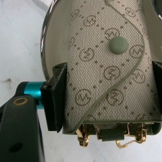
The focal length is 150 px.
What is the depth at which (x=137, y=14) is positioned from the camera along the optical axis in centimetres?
10.3

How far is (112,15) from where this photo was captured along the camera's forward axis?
101 mm

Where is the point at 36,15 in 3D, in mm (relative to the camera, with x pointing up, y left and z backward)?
(91, 62, -213)

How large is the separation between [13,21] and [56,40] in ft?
0.367

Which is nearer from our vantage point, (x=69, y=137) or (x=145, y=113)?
(x=145, y=113)

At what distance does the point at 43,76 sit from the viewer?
0.191 m

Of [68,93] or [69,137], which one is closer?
[68,93]

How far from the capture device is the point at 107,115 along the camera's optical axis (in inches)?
3.28

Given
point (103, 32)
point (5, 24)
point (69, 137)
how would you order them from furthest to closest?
point (5, 24)
point (69, 137)
point (103, 32)

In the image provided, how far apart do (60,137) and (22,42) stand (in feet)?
0.426

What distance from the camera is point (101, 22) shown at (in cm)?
10.1

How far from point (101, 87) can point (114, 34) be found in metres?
0.038

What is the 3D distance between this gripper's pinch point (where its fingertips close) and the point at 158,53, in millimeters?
53

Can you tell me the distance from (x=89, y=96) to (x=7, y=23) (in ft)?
0.587

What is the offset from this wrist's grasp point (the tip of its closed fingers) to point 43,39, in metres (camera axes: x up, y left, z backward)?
(0.040, 0.053, -0.014)

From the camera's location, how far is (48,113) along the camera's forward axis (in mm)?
83

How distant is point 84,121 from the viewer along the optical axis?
0.279 ft

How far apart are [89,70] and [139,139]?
5.4 centimetres

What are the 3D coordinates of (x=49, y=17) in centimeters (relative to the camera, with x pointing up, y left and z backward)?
(5.1, 2.5, -12.1)

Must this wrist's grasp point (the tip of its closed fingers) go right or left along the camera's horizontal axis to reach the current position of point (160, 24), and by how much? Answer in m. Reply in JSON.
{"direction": "right", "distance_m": 0.037}

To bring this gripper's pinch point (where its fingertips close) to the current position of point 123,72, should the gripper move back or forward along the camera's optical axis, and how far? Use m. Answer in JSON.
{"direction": "back", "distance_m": 0.023}

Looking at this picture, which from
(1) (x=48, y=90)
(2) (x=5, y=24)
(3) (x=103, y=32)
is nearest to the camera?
(1) (x=48, y=90)

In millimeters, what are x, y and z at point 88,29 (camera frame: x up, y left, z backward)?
(36, -5, -101)

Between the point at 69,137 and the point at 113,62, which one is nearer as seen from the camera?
the point at 113,62

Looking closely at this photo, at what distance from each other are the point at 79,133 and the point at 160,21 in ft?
0.320

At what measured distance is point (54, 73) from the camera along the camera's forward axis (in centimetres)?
9.9

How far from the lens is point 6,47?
197 mm
